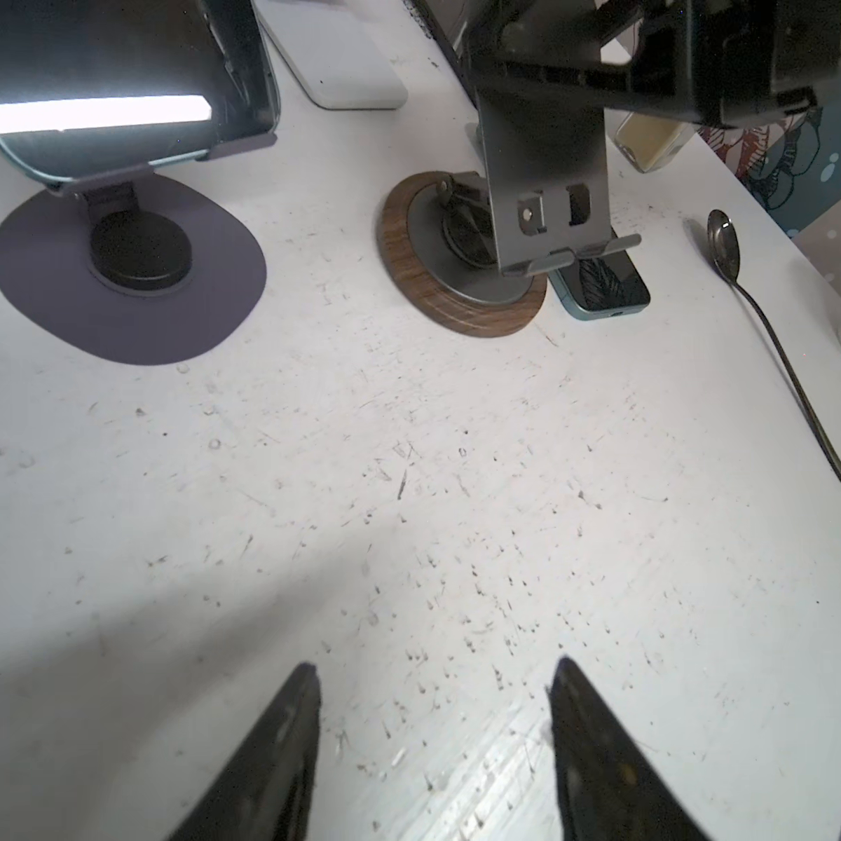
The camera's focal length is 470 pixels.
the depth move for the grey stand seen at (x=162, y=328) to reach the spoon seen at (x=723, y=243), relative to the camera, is farther
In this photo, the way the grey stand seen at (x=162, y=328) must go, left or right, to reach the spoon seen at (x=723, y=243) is right.
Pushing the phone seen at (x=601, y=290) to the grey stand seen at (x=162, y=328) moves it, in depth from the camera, closer
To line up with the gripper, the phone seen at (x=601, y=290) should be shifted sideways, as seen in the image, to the left.
